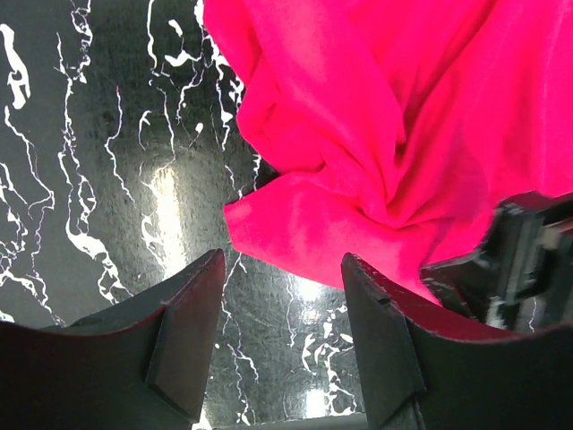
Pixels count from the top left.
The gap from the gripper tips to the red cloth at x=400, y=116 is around 14.4 cm.
